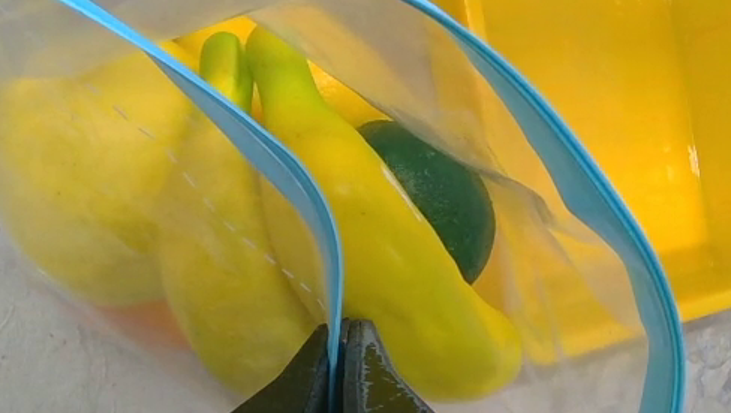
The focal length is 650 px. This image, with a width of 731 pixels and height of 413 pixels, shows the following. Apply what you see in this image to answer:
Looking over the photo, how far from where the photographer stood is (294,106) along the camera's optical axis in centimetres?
15.2

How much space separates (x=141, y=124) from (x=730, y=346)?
0.477 meters

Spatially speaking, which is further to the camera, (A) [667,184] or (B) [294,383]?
(A) [667,184]

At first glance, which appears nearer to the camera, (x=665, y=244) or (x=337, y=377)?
(x=337, y=377)

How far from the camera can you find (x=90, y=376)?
11.70 inches

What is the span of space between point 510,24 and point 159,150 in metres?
0.312

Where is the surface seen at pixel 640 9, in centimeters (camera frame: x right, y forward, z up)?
(20.1, 46.7, 14.4)

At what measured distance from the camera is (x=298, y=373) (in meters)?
0.106

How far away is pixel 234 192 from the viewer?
6.16 inches

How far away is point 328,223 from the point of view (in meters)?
0.143

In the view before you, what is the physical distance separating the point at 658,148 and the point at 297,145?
39.0 cm

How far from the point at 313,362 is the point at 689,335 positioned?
1.416 feet

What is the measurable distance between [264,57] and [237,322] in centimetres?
6.5

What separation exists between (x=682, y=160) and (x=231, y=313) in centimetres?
41.7

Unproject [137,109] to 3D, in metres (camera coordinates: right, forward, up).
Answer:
(-0.057, 0.161, 0.024)

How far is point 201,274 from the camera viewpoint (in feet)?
0.517

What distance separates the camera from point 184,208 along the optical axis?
0.522 feet

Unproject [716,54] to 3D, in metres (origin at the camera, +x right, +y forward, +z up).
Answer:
(0.250, 0.452, 0.108)

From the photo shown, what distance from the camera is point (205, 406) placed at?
314mm

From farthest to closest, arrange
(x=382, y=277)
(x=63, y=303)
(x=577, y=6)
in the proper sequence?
(x=577, y=6) > (x=63, y=303) > (x=382, y=277)

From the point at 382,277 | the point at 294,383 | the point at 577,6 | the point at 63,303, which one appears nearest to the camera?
the point at 294,383

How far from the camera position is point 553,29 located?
17.02 inches

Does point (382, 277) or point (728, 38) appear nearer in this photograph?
point (382, 277)
